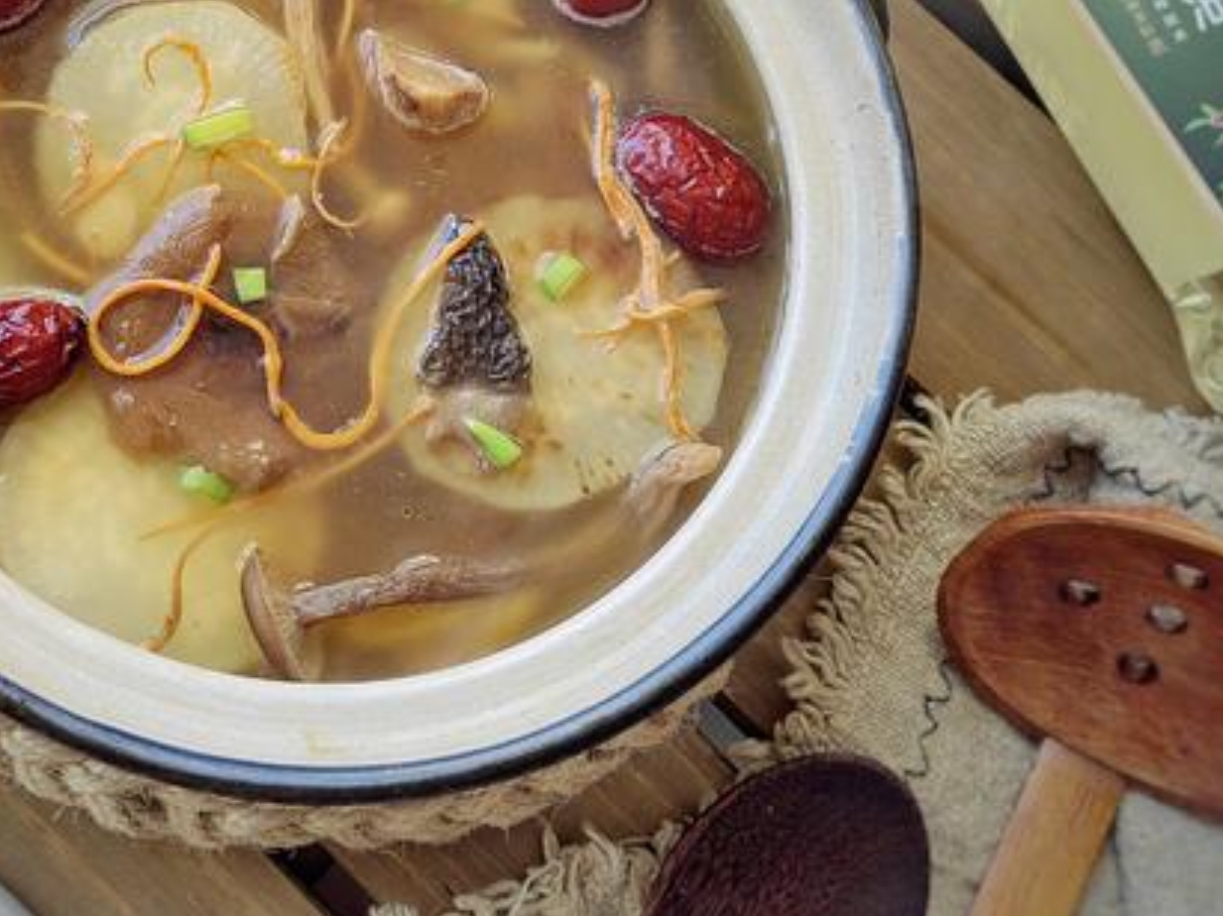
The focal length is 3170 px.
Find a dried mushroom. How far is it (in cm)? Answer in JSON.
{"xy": [352, 599], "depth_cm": 62.2}
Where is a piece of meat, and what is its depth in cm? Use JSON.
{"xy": [206, 414], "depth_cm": 63.4}
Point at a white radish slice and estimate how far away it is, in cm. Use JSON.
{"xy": [566, 364], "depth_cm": 63.8}
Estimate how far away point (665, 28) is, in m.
0.653
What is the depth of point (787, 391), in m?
0.620
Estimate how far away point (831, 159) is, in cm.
62.8
